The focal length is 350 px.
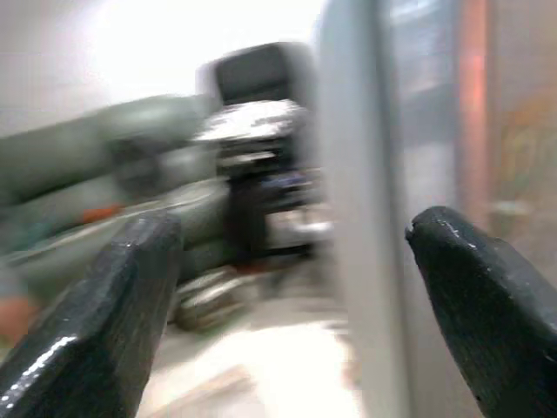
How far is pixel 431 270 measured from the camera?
0.088 metres

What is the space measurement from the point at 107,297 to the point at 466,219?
0.266 ft

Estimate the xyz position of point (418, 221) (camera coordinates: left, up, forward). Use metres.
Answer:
(-0.039, -0.005, 0.097)

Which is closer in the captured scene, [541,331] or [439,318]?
[541,331]

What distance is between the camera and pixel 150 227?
0.083 m

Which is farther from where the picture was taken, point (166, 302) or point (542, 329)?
point (166, 302)

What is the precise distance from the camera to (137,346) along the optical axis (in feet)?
0.239

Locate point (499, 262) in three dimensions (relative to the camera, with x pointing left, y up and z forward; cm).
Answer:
(-4.3, -1.1, 6.8)

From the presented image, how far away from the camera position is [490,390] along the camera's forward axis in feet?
0.229

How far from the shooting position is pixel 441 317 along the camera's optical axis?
0.085 m

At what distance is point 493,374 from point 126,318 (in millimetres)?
72

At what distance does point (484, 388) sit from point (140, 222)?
0.276 feet

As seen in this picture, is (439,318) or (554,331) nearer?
(554,331)

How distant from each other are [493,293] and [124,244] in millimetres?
74

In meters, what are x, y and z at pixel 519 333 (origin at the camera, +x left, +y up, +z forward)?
(-0.042, -0.022, 0.061)

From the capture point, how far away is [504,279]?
6.4cm

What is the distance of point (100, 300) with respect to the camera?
2.37 inches

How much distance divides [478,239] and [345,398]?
940 mm

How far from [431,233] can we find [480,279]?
0.068ft

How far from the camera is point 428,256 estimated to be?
89mm

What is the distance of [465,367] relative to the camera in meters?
0.077
